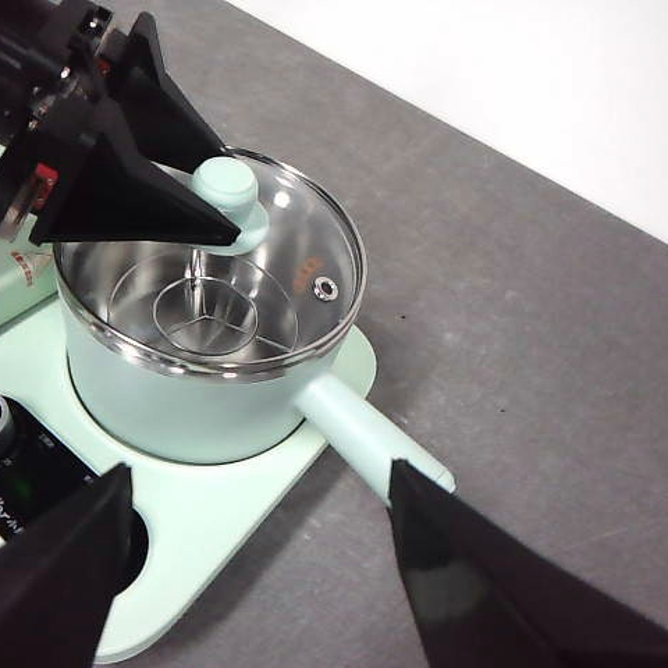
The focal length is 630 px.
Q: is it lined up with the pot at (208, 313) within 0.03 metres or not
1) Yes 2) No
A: 2) No
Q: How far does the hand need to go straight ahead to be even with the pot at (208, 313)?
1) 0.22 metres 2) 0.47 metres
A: 1) 0.22 metres
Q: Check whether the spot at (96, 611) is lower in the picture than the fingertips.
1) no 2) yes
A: 2) yes
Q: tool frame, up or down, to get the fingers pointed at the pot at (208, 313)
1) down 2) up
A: 1) down
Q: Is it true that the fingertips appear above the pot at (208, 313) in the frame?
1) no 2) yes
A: 1) no
